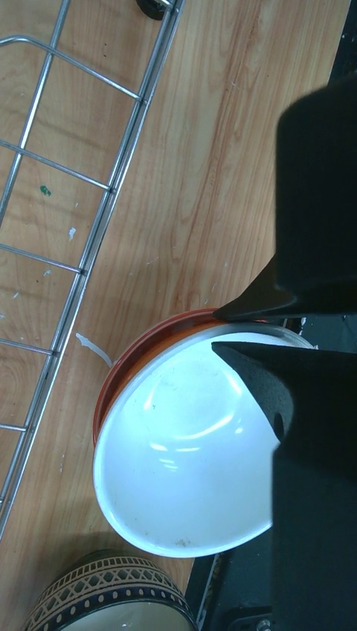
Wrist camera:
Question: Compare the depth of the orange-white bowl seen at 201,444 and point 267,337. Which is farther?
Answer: orange-white bowl seen at 201,444

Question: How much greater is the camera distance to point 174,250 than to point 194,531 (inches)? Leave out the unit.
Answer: 1.8

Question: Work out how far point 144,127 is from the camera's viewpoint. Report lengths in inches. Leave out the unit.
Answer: 7.0

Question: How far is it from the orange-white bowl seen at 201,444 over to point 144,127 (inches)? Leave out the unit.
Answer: 7.2

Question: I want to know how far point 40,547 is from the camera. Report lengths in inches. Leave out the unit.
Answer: 8.4

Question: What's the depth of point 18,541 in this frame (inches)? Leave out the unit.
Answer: 8.2

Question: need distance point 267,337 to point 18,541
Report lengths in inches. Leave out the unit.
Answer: 8.3

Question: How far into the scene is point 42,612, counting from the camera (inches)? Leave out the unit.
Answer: 6.8

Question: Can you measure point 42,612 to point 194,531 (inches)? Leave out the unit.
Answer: 4.0

